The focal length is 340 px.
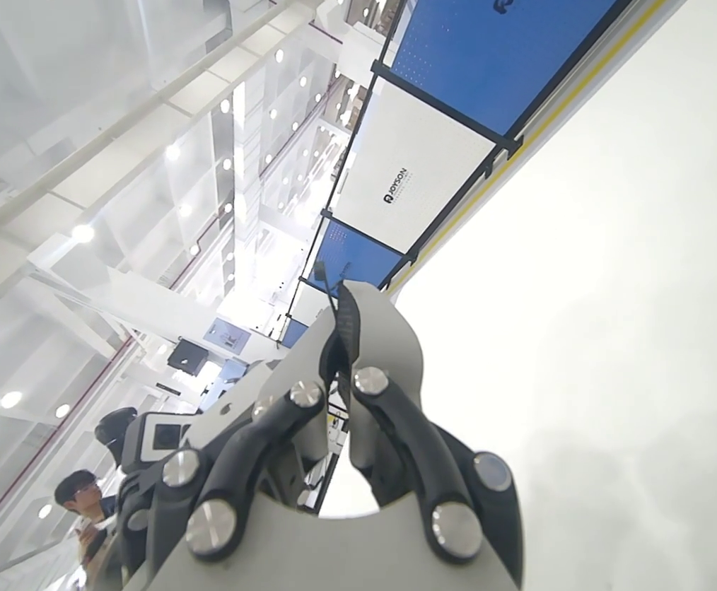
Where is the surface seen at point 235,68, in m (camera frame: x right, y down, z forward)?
(-2.167, -4.036, 5.788)

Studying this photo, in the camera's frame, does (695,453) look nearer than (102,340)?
Yes

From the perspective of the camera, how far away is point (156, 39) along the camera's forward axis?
5.210 meters

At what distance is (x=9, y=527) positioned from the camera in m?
5.184

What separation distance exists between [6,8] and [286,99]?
4942 mm

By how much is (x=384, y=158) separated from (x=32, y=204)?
5006 millimetres

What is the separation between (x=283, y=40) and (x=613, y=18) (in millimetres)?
6345

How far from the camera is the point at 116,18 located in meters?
4.601

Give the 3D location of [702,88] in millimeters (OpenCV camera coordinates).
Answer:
(236, -141, 233)

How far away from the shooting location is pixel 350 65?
738.2 centimetres

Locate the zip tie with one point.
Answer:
[324,278]

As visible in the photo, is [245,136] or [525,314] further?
[245,136]

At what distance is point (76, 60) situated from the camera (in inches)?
173.85

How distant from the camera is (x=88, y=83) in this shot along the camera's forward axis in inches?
183.74

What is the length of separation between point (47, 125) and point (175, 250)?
2793 millimetres

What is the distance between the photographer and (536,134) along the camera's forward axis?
205.1 centimetres

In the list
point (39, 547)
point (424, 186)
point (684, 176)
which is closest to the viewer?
point (684, 176)

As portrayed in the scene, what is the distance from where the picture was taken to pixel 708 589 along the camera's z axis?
111 mm
